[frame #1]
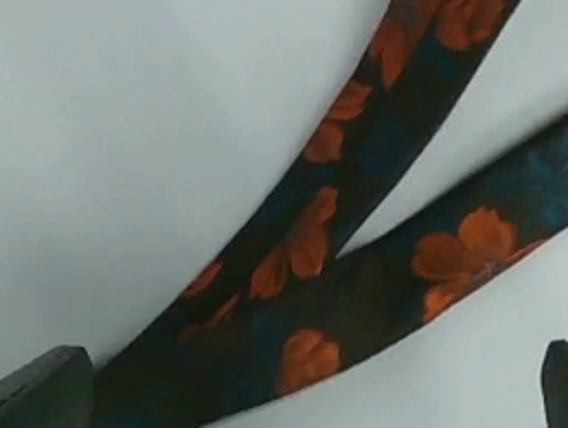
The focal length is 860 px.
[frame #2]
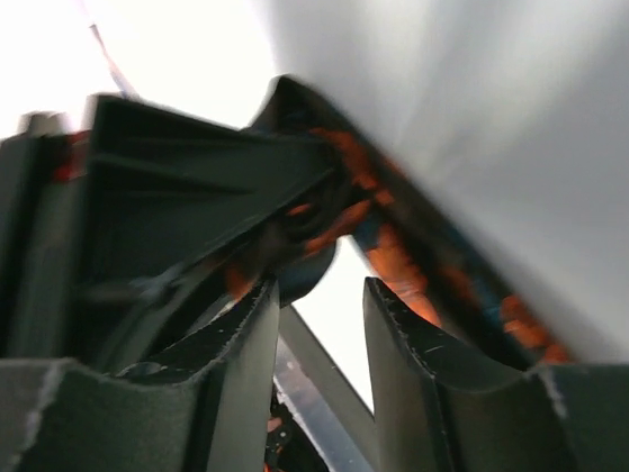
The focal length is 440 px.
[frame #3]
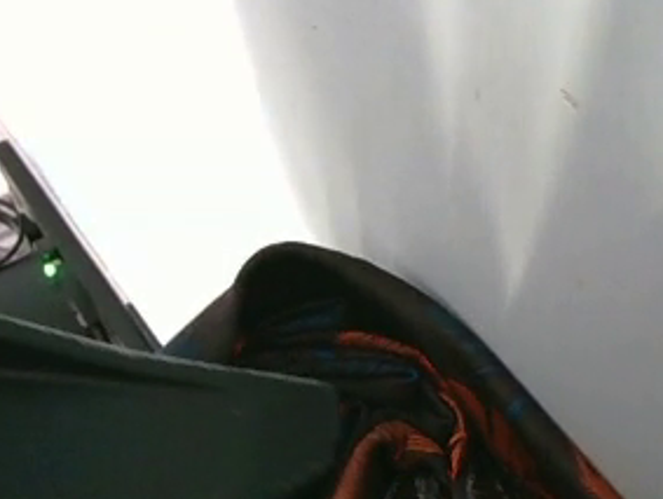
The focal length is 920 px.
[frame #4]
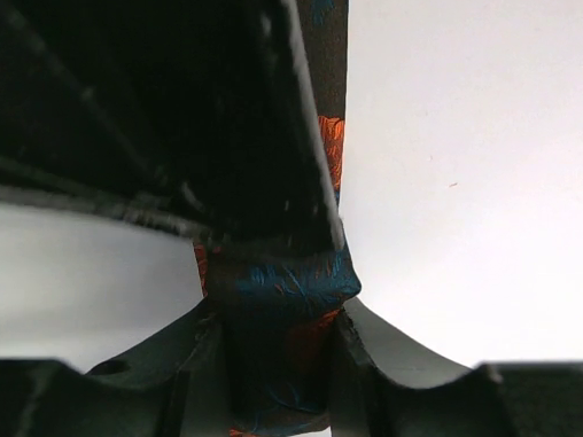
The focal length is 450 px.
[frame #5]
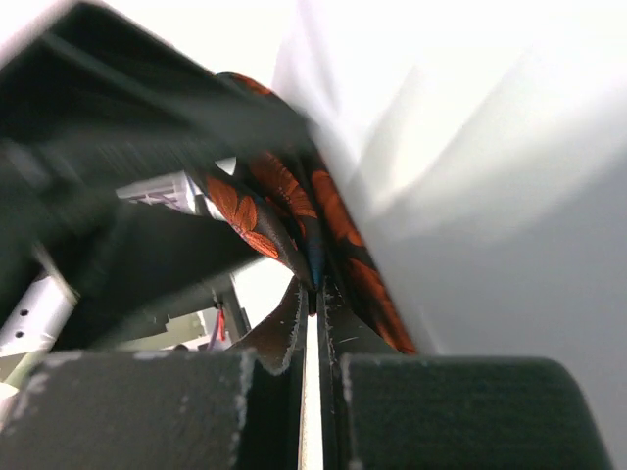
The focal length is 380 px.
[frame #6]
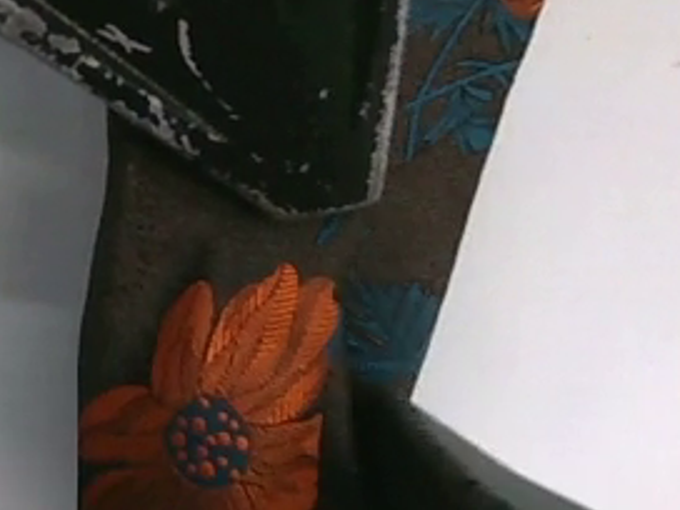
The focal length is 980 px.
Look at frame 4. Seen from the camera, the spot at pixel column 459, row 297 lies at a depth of 0.160 m.
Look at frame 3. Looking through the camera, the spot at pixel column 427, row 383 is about 0.137 m away.
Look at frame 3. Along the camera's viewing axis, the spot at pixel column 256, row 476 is 0.121 m out.
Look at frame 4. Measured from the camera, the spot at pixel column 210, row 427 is 0.092 m away.
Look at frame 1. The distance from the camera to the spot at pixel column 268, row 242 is 0.289 m.
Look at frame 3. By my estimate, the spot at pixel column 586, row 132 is 0.092 m from the camera.
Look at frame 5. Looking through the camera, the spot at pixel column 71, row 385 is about 0.032 m away.
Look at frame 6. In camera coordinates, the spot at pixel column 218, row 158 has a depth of 0.103 m.
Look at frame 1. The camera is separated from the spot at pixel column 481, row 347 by 0.285 m.
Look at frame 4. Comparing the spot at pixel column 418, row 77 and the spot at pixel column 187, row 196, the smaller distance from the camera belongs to the spot at pixel column 187, row 196.
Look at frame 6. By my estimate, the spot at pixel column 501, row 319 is 0.155 m from the camera.
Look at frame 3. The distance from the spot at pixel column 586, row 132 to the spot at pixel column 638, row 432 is 0.039 m.
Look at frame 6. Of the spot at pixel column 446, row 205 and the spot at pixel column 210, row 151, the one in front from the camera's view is the spot at pixel column 210, row 151.
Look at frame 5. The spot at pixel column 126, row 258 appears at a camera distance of 0.168 m.
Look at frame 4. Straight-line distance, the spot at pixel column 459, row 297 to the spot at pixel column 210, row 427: 0.105 m.
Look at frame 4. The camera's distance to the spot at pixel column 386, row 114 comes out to 0.138 m.
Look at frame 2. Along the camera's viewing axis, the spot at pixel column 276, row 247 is 0.146 m out.
